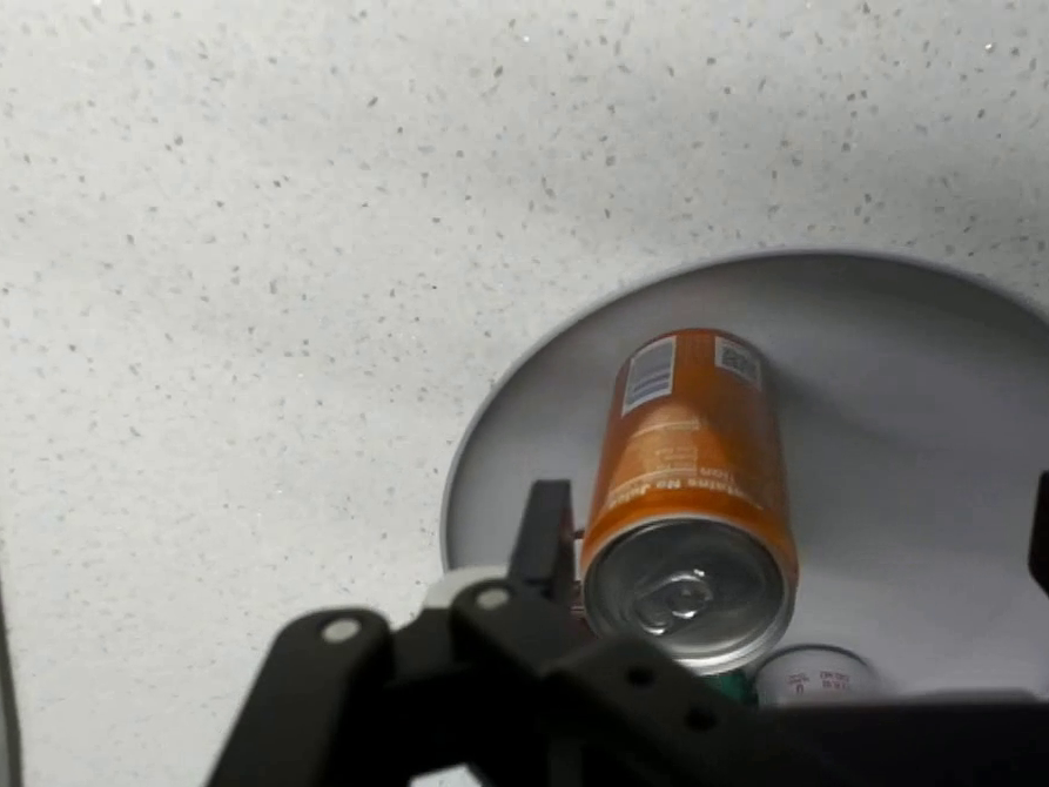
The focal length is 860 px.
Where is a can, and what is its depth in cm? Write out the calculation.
Pixel: (688, 547)
Edges: (596, 479), (789, 517)
Size in pixels = √((789 − 596)² + (517 − 479)²) = 197 px
Real size ≈ 5.3 cm
Distance = focal length × real size / size in pixels = 860 × 5.3 / 197 = 23.1 cm
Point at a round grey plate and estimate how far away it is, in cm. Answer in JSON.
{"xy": [945, 395], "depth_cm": 29.9}
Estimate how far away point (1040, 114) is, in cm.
25.2
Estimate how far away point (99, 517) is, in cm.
35.3
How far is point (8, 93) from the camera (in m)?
0.263
